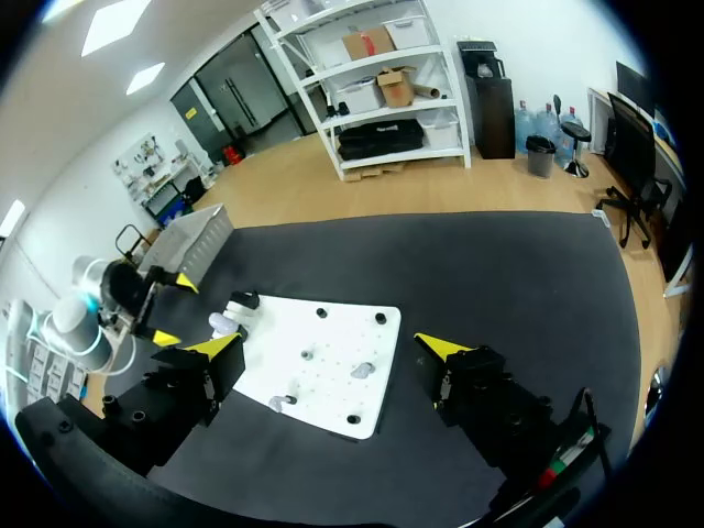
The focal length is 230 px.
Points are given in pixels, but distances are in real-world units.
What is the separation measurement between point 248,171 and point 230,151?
3.556 ft

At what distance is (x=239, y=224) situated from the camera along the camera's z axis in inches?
91.04

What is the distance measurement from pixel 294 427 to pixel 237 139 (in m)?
4.94

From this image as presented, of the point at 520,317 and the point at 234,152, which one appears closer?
the point at 520,317

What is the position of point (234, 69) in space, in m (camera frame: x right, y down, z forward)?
(-1.743, -3.199, 2.722)

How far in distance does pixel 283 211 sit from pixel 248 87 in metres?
2.88

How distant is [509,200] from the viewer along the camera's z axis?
1206 millimetres

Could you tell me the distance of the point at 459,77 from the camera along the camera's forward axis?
1341mm

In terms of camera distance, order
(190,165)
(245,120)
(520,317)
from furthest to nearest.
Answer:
(190,165), (245,120), (520,317)

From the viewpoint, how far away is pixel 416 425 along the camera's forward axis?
0.18 meters

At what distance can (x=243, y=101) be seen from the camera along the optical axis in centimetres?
326.3

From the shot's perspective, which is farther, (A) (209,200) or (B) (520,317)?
(A) (209,200)

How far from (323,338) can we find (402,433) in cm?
15.2

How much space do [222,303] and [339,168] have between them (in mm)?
1858

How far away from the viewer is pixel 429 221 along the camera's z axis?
35.0cm

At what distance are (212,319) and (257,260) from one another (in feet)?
0.61

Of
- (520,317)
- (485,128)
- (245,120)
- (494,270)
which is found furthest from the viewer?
(245,120)

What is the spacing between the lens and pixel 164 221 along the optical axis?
10.201 feet

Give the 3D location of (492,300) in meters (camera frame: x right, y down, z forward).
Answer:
(0.185, 0.052, 0.230)

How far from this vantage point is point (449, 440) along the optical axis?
15.3 cm

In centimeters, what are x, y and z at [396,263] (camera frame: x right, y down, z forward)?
(8.5, 0.9, 32.4)

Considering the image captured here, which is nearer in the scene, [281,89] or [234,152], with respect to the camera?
[281,89]

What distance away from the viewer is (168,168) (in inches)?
134.91
